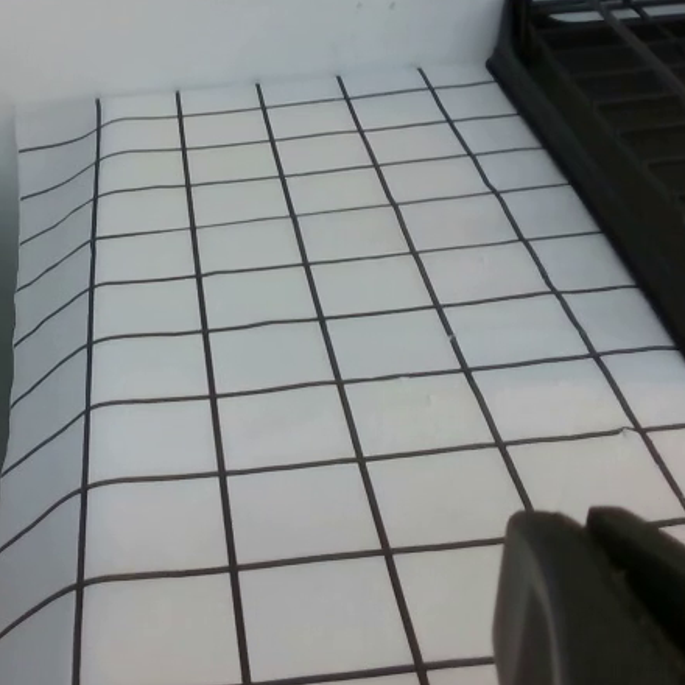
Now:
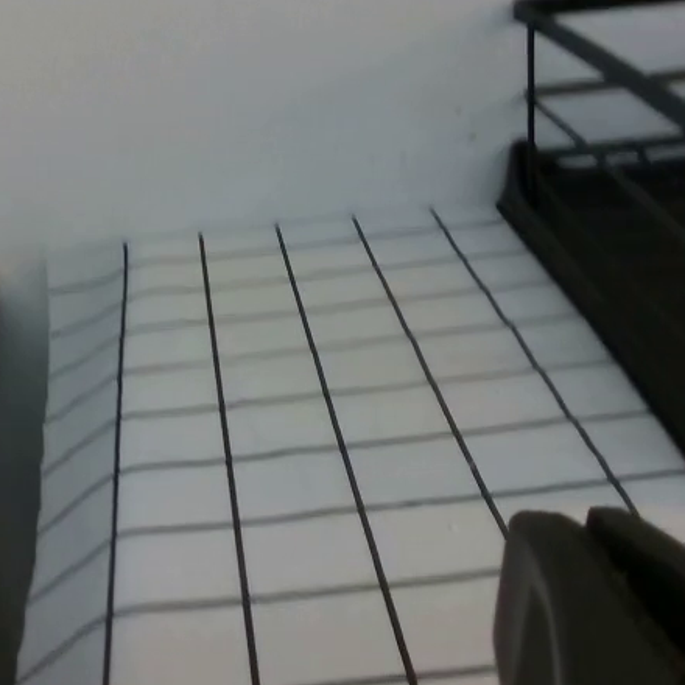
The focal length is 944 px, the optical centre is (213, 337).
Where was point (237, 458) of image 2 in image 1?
[213, 328]
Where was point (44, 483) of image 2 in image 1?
[16, 354]
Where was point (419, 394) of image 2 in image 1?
[401, 264]
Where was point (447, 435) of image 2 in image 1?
[428, 307]
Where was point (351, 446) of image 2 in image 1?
[330, 317]
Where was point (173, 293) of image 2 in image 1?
[148, 155]
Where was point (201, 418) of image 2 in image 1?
[177, 285]
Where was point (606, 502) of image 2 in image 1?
[586, 376]
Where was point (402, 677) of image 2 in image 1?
[378, 552]
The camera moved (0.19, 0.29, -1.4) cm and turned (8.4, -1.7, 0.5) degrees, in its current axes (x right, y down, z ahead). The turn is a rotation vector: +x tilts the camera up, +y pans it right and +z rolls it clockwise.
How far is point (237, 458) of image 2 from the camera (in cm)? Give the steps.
Same point in image 1: (213, 328)
Lens distortion: small
Corrected for the turn = (213, 328) rotated by (-8.4, 1.7, -0.5) degrees = (242, 467)
Parallax in y = 467 - 458 = 9 px, too small to triangulate
Depth ≈ 41.0 cm
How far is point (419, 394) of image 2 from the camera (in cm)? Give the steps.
Same point in image 1: (401, 264)
Lens distortion: small
Corrected for the turn = (401, 264) rotated by (-8.4, 1.7, -0.5) degrees = (430, 401)
Parallax in x = 430 - 419 = 11 px
Pixels from centre = 430 - 213 = 217 px
Depth = (focal length × move right - pixels from centre × move ahead) / parallax = (944 × 0.19 - 217 × (-1.4)) / 11 = (179.36 - (-303.8)) / 11 = 483.16 / 11 = 43.9 cm
